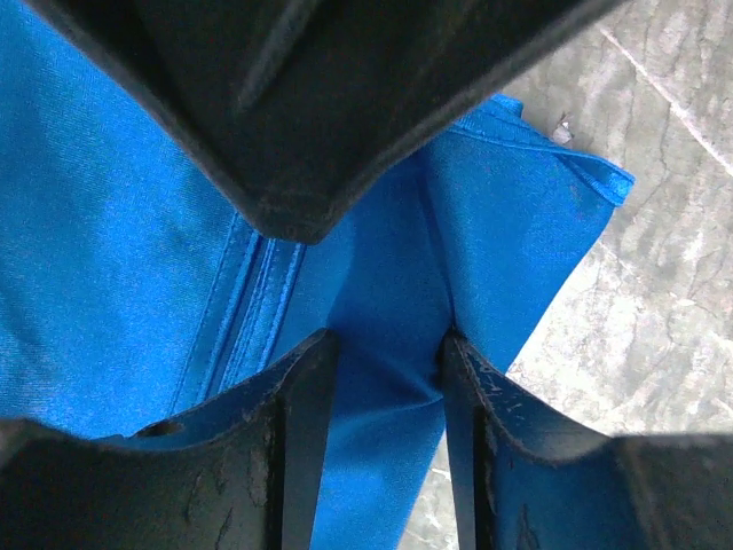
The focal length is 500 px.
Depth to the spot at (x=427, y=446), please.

About 6.1 inches

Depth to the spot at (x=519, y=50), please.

About 2.1 inches

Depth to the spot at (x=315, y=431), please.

About 4.6 inches

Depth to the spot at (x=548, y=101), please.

About 5.3 inches

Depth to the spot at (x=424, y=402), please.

About 5.9 inches

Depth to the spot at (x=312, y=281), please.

About 5.7 inches

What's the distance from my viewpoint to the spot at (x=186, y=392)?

About 6.1 inches

